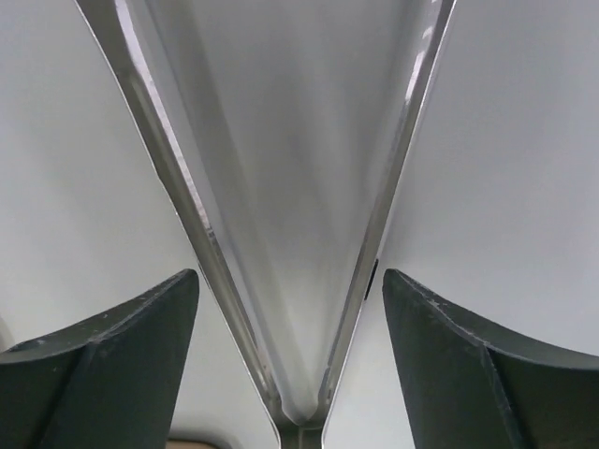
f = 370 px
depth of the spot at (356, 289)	16.3 centimetres.
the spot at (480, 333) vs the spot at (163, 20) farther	The spot at (163, 20).
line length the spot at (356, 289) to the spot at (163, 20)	12.8 centimetres.
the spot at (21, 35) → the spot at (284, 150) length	10.2 centimetres.
